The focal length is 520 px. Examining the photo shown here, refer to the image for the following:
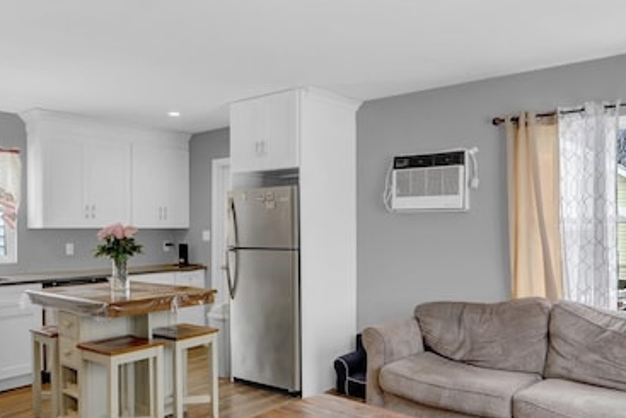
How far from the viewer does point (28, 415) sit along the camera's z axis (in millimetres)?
3754

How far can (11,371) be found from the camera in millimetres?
4330

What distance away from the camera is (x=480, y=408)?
2.86 meters

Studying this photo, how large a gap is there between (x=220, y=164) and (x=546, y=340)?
384 cm

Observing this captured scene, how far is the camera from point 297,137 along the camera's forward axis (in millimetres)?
4188

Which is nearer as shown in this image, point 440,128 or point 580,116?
point 580,116

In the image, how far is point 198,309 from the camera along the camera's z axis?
574 cm

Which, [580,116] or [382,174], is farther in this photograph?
[382,174]

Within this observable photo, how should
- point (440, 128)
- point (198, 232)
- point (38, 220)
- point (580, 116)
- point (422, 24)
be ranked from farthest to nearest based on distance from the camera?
point (198, 232)
point (38, 220)
point (440, 128)
point (580, 116)
point (422, 24)

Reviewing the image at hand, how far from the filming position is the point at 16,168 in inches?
198

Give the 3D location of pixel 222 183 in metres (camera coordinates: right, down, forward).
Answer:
(-1.01, -0.28, 5.82)

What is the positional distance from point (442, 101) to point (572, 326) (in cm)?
199

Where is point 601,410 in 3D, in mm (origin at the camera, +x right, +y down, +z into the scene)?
(1438, 1005, 2490)

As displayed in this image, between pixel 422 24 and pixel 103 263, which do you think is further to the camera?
pixel 103 263

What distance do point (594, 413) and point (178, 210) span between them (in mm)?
4751

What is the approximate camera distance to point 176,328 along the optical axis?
3643 millimetres

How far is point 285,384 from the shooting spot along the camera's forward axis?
13.9 feet

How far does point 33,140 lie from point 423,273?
384 centimetres

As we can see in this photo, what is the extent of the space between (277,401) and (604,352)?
2.39m

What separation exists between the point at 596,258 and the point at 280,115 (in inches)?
102

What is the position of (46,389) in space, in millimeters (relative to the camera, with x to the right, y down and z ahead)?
(-2219, 1516, 4326)

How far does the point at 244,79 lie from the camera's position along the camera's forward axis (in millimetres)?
3958

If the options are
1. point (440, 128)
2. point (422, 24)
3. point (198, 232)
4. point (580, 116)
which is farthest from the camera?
point (198, 232)
